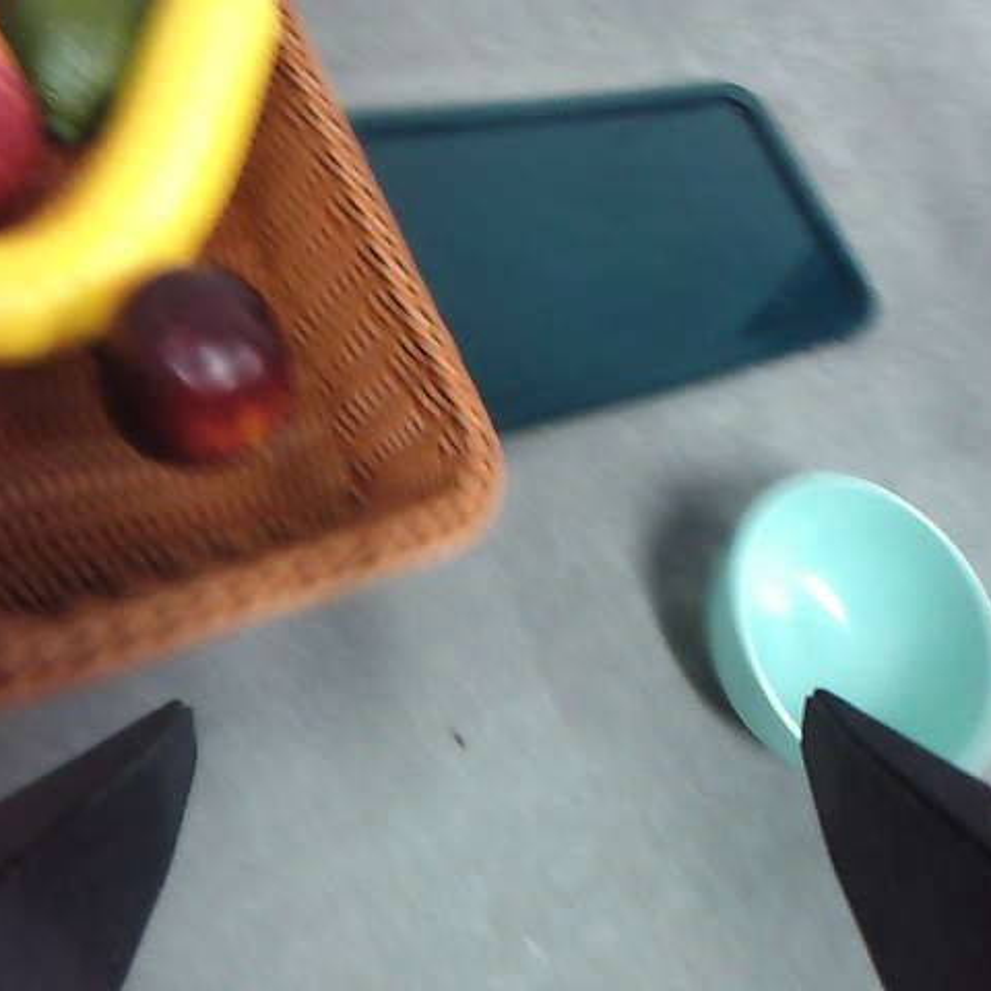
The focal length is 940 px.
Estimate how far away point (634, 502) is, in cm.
40.8
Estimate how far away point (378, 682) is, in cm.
33.8
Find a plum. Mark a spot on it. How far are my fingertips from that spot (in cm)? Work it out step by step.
Where the fingertips would meet: pixel (510, 722), depth: about 12.3 cm
Plum: pixel (199, 366), depth: about 28.7 cm
Ahead = object depth - fingertip depth = 28.7 - 12.3 = 16.4 cm
Right of the fingertips: about -9.4 cm
Down from the fingertips: about -7.0 cm
Straight-line distance = sqrt(ahead^2 + right^2 + down^2) = sqrt(16.4^2 + (-9.4)^2 + (-7.0)^2) = 20.2 cm
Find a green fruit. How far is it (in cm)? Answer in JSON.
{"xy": [73, 52], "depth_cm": 32.5}
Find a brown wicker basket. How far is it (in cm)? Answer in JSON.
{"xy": [354, 413], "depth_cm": 35.0}
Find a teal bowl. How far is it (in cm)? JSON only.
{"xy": [859, 618], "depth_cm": 42.0}
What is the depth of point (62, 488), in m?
0.32
